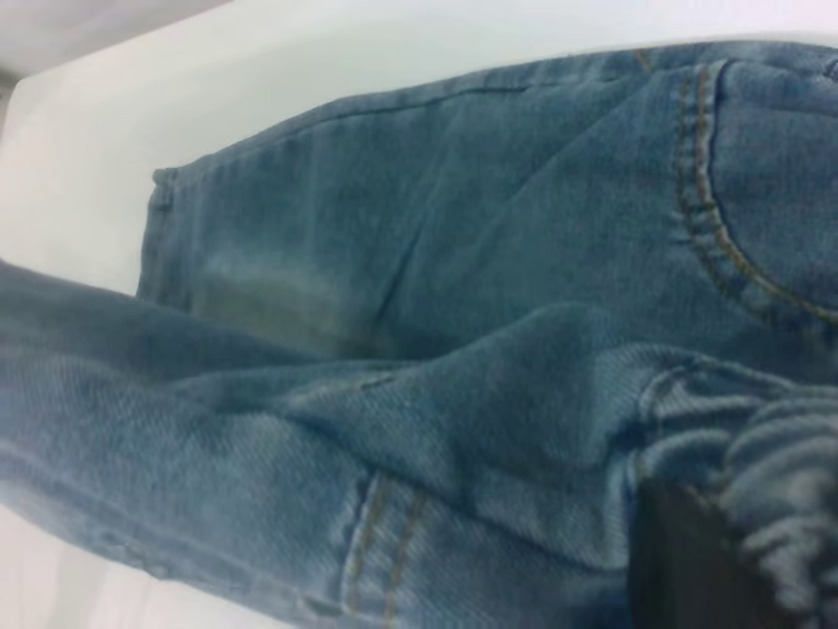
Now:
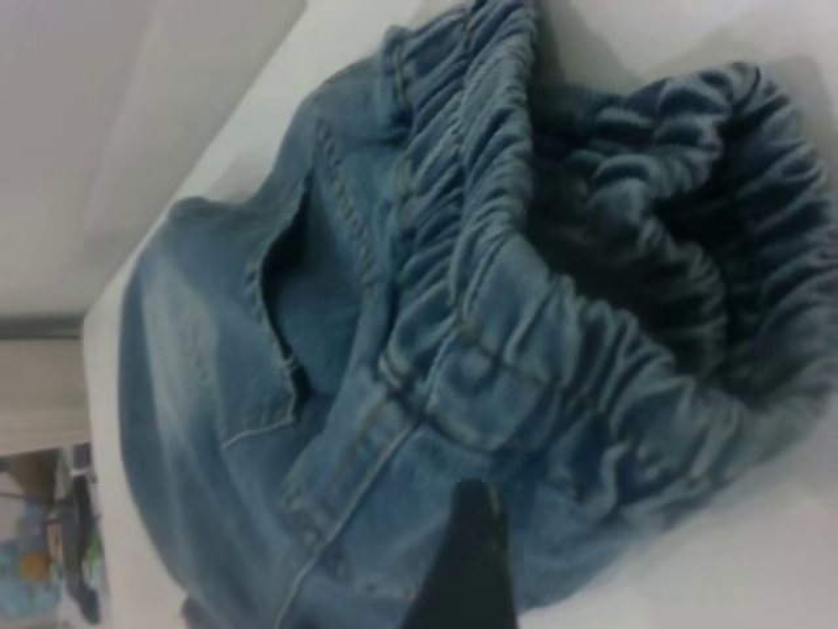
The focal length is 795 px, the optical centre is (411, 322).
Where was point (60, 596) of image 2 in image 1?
out of view
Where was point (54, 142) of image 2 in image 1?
out of view
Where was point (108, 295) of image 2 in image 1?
[76, 68]
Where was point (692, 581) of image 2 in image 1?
out of view
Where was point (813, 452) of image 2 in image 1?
out of view
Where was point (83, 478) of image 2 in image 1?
out of view
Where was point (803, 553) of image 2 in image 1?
out of view
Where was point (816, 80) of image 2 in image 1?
out of view
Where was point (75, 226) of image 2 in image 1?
out of view
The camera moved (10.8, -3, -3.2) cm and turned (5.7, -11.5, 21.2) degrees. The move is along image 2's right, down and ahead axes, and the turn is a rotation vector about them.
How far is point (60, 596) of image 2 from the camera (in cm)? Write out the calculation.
In image 1: out of view, so can't triangulate
Depth by eye ≈ 260.5 cm
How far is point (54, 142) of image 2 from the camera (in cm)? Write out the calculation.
In image 1: out of view, so can't triangulate
Depth by eye ≈ 56.6 cm
